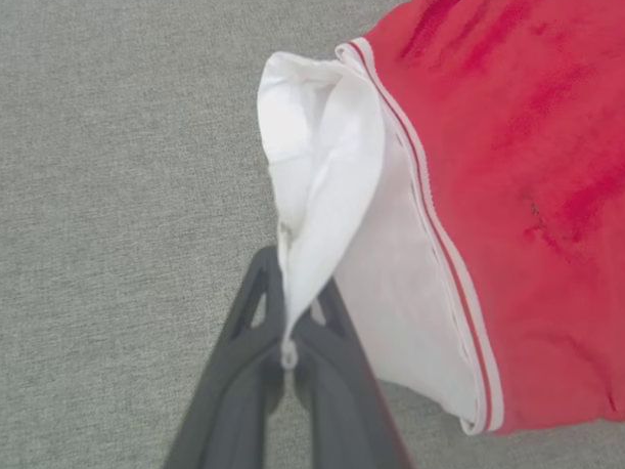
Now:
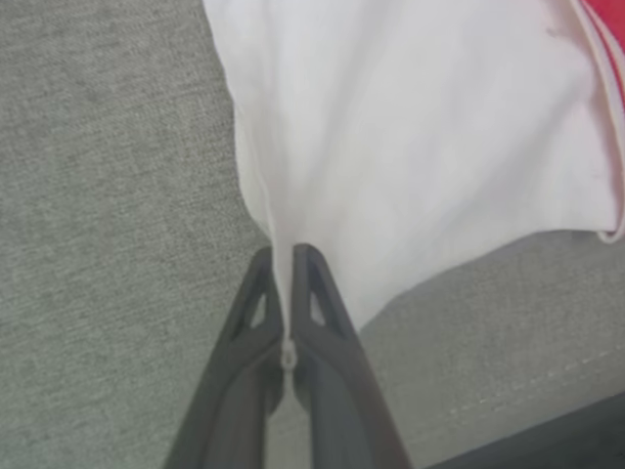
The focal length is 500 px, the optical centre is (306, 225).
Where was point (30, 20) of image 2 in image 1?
[113, 441]
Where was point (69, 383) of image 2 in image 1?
out of view
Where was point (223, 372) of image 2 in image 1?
on the gripper
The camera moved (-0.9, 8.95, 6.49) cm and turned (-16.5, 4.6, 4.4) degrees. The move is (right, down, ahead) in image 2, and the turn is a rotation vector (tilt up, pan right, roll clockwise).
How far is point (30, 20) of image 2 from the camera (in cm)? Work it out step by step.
Same point in image 1: (113, 441)
Lens distortion: small
Without the rotation = (113, 441) rotated by (16.5, -4.6, -4.4) degrees = (94, 304)
Shift in y = 304 - 20 = 284 px
Pixels from centre = 304 - 225 = 79 px
Depth = (focal length * move down - pixels from centre * move ahead) / shift = (500 * 8.95 - 79 * 6.49) / 284 = (4475 - 512.71) / 284 = 3962.29 / 284 = 14.0 cm
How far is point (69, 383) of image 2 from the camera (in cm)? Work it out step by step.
Same point in image 1: out of view, so can't triangulate
Estimated depth: about 13.1 cm
